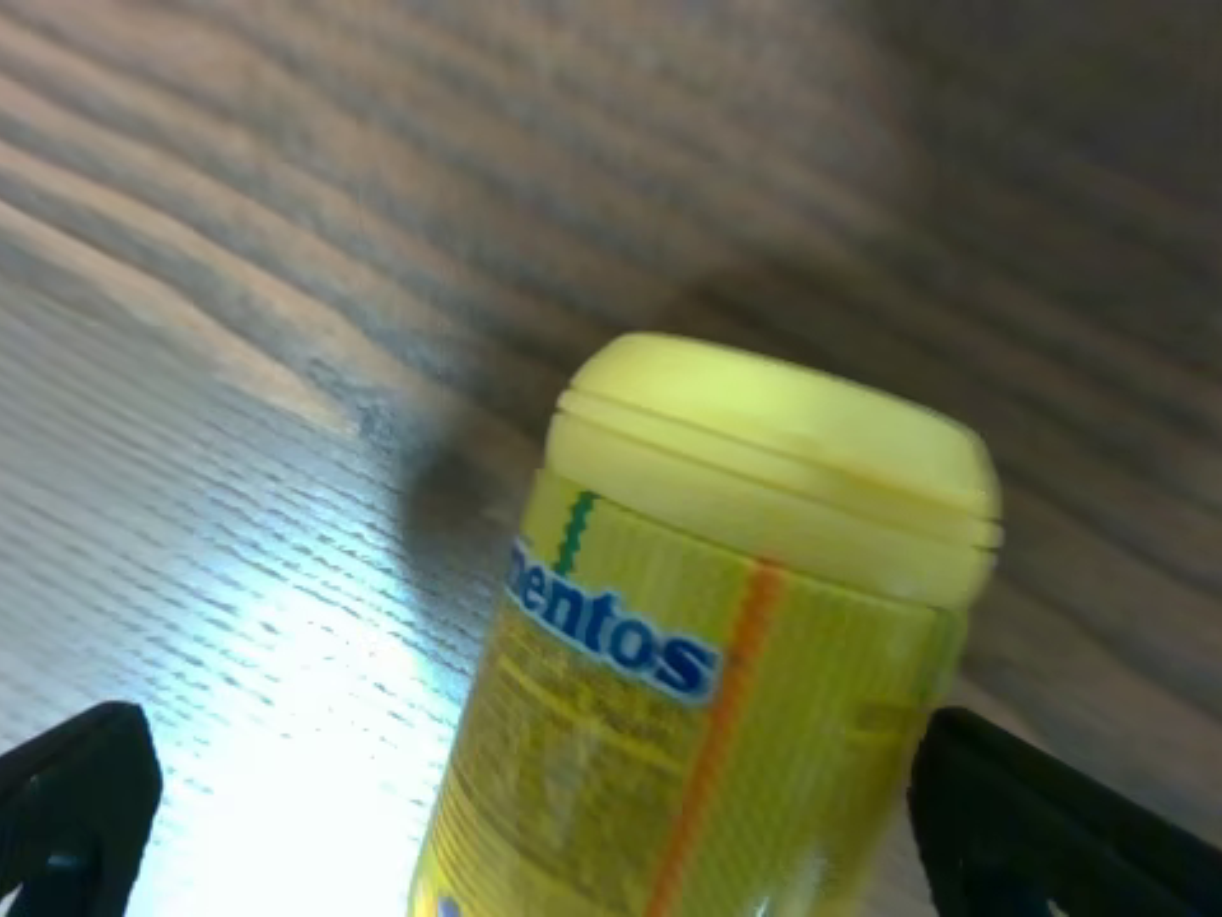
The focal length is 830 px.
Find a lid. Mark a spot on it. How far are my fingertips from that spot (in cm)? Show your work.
Where the fingertips would meet: pixel (518, 753), depth ≈ 9.5 cm
Lid: pixel (737, 444), depth ≈ 8.7 cm
Forward = object depth - fingertip depth = 8.7 - 9.5 = -0.8 cm
Right of the fingertips ≈ 2.3 cm
Down from the fingertips ≈ -3.5 cm
Total distance = √(forward² + right² + down²) = √((-0.8)² + 2.3² + (-3.5)²) = 4.3 cm
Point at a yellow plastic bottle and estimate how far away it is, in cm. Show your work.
Pixel: (754, 556)
Edge pixels: (500, 609), (917, 734)
Apparent size = √((917 - 500)² + (734 - 609)²) = 435 px
Actual size ≈ 4.9 cm
Depth = focal length · actual size / apparent size = 830 · 4.9 / 435 = 9.3 cm
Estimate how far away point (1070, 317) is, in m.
0.135
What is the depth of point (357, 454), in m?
0.146
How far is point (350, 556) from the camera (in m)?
0.148
